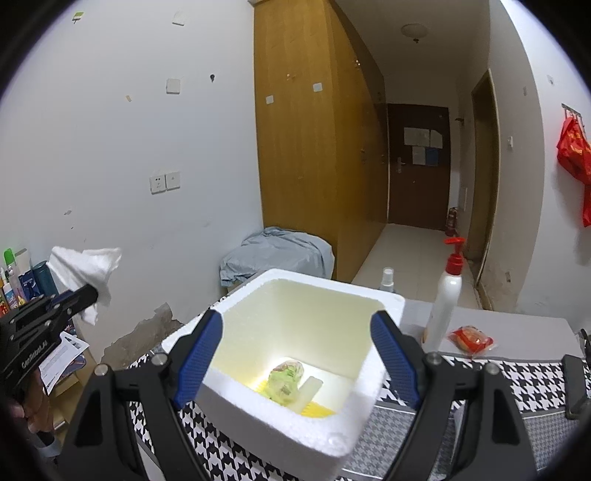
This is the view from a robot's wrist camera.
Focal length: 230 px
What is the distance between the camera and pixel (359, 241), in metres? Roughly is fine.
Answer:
2.03m
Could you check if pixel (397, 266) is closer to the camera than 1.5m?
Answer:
no
